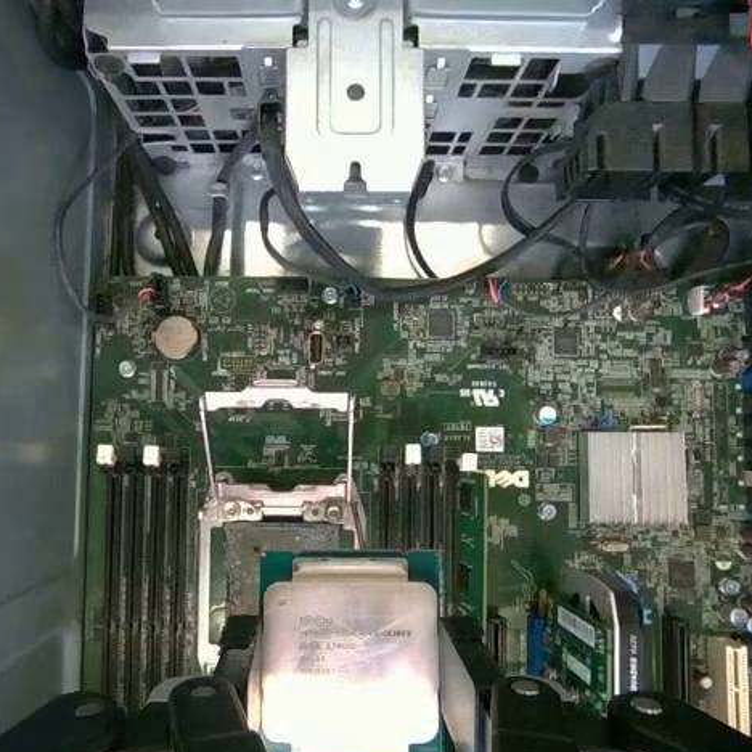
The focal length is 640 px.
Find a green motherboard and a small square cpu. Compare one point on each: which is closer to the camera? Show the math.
Green motherboard: at (495, 410), depth ≈ 29.4 cm
Small square cpu: at (347, 659), depth ≈ 15.4 cm
Compare the depths: 15.4 < 29.4
Closer: small square cpu
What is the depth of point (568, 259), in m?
0.31
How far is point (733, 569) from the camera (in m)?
0.29
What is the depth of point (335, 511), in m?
0.29
